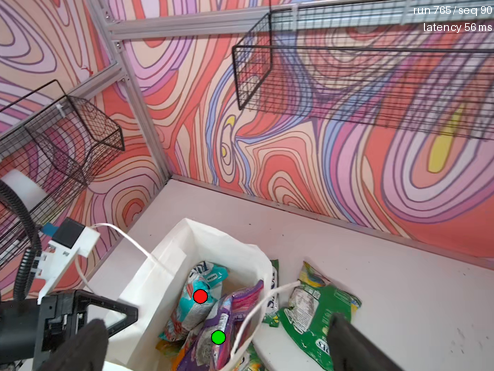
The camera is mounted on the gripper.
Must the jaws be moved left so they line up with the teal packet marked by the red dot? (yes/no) Yes.
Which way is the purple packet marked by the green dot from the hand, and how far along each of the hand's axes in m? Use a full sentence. Measured from the fingertips in the gripper frame, the purple packet marked by the green dot lies 0.009 metres right, 0.184 metres down and 0.122 metres forward.
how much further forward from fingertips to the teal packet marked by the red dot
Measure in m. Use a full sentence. For the fingertips to be even with the teal packet marked by the red dot, the arm must advance 0.214 metres.
